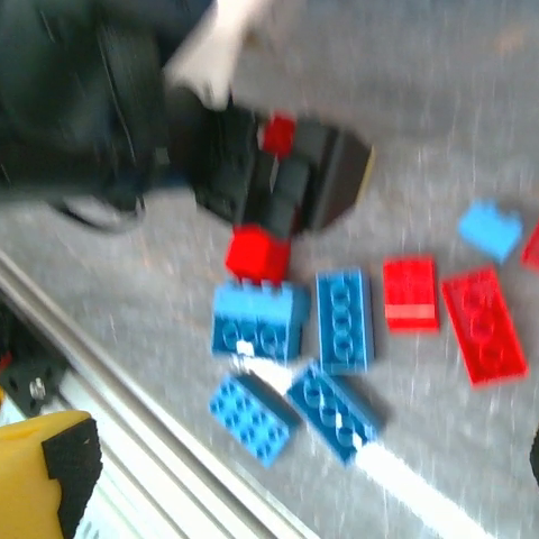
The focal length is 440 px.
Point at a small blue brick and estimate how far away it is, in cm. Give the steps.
Location: (245, 404)
Edge pixels: (221, 384), (285, 444)
Span in pixels = sqrt((285 - 221)^2 + (444 - 384)^2) = 88 px
True span: about 6.4 cm
Distance = focal length * true span / span in pixels = 440 * 6.4 / 88 = 32.0 cm
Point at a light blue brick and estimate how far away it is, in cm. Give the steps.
Location: (492, 230)
Edge pixels: (466, 212), (517, 243)
Span in pixels = sqrt((517 - 466)^2 + (243 - 212)^2) = 60 px
True span: about 3.3 cm
Distance = focal length * true span / span in pixels = 440 * 3.3 / 60 = 24.2 cm
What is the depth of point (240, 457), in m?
0.33
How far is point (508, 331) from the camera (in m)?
0.25
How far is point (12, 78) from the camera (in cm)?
12.0
